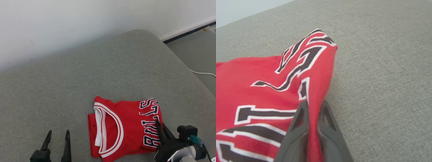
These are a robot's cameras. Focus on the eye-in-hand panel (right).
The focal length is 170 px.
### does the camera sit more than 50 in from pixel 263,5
No

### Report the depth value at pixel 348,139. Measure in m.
0.134 m

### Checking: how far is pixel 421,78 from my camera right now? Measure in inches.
6.5 in

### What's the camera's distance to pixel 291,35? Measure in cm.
26.8 cm

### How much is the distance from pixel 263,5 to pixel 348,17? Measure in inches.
15.1 in

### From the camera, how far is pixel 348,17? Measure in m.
0.282 m

